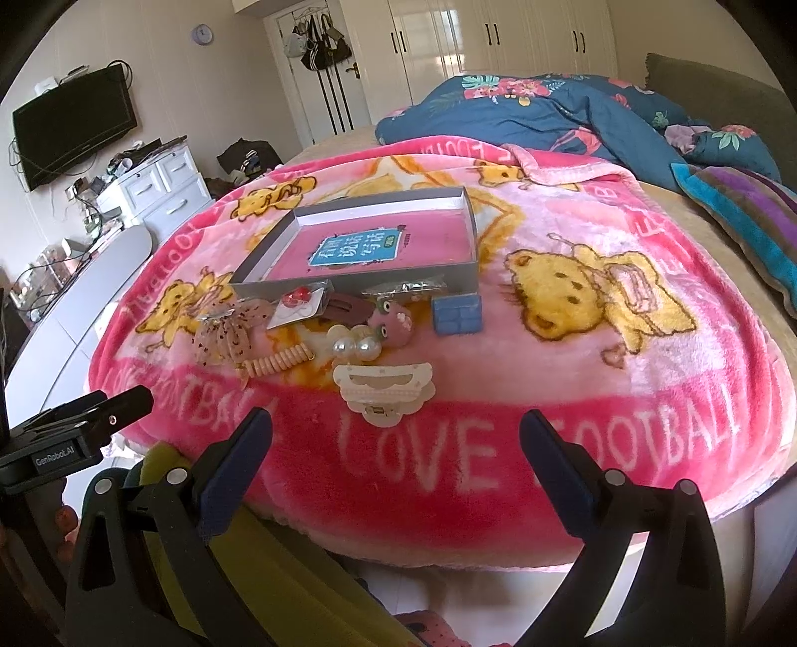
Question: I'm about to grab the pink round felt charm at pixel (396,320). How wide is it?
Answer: 0.039 m.

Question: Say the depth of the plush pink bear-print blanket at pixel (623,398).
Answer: 0.189 m.

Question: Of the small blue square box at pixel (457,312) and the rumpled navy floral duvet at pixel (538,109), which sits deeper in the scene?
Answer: The rumpled navy floral duvet.

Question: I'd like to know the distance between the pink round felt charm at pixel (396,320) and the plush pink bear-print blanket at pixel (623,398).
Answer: 0.205 m.

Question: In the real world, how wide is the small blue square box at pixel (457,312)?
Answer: 0.043 m.

